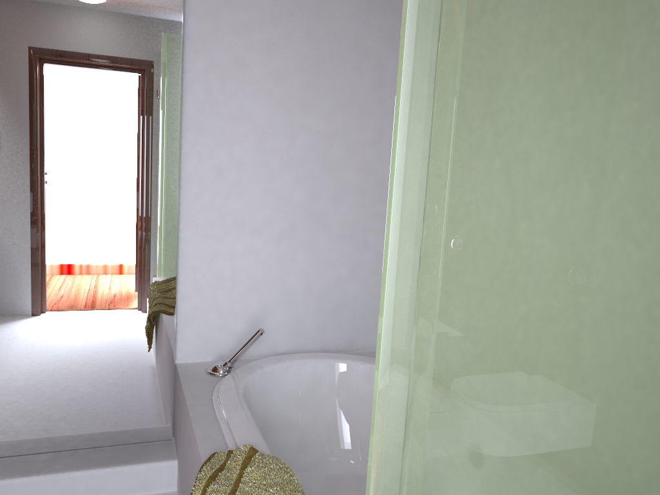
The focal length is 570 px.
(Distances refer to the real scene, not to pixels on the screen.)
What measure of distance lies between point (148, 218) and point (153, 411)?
0.78 meters

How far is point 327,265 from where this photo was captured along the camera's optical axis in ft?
8.16

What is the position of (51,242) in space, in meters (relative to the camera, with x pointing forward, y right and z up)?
(2.08, -1.01, 0.02)

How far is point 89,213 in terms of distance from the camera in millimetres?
2106

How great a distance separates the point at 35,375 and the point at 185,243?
733 millimetres

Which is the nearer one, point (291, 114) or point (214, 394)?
point (214, 394)

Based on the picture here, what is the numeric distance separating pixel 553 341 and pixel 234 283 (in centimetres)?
204

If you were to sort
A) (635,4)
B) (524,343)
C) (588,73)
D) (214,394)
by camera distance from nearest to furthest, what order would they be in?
(635,4) < (588,73) < (524,343) < (214,394)

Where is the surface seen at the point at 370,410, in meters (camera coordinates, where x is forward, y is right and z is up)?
(2.34, 0.17, -0.67)

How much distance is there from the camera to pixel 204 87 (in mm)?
2200

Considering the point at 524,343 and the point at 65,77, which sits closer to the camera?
the point at 524,343

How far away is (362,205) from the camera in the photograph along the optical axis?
2.50 meters

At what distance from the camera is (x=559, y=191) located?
392mm

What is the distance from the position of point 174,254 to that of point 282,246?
17.5 inches

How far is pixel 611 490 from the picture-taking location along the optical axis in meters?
0.35

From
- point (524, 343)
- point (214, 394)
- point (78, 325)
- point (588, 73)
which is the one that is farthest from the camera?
point (78, 325)

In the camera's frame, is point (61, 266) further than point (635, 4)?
Yes

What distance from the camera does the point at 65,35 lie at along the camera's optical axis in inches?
78.4

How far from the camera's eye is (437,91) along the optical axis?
1.78 feet

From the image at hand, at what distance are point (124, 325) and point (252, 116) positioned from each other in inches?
37.7

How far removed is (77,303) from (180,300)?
376 mm

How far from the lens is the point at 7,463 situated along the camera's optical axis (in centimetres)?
210

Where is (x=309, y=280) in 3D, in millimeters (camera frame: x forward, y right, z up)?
(2469, -88, -143)
